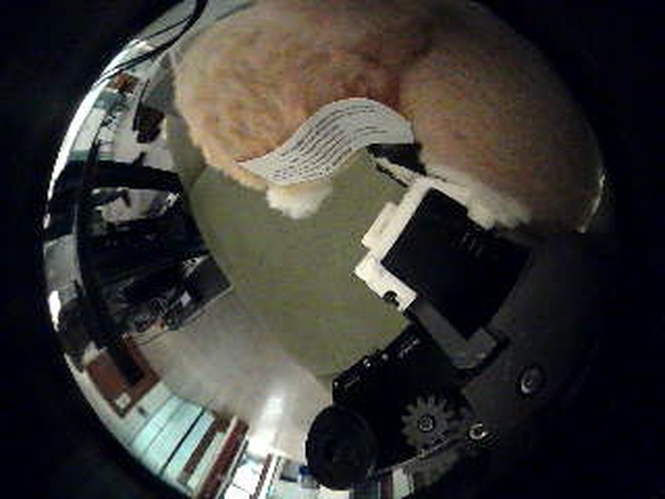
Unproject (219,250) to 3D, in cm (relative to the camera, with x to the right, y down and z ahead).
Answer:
(-23.6, 1.1, 29.7)

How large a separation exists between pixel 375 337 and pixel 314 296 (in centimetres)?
15.3

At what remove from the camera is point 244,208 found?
10.49 inches

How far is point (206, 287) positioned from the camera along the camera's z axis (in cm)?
44.4

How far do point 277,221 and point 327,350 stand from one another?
28.2cm

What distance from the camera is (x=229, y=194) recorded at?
0.872 ft

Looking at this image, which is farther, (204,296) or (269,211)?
(204,296)

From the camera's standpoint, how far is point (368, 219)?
0.251 m

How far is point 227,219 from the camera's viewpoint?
10.77 inches

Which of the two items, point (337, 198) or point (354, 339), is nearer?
point (337, 198)

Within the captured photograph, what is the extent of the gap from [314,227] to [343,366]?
1.042 feet

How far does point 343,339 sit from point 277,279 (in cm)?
18.1

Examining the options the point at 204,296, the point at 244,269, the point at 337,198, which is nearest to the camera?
the point at 337,198

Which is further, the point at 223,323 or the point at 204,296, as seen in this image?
the point at 223,323

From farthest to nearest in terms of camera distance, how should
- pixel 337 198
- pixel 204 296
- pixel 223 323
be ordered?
pixel 223 323, pixel 204 296, pixel 337 198

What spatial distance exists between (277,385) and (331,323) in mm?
1220

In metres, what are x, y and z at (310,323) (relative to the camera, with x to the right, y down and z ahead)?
(-0.036, 0.154, 0.289)

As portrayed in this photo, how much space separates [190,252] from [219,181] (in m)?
0.194

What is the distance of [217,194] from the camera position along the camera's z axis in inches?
10.61

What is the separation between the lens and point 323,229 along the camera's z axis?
0.849 feet

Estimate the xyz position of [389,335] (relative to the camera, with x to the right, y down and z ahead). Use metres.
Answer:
(0.125, 0.185, 0.281)

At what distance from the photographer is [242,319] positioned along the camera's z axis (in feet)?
2.815

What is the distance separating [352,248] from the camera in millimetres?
260
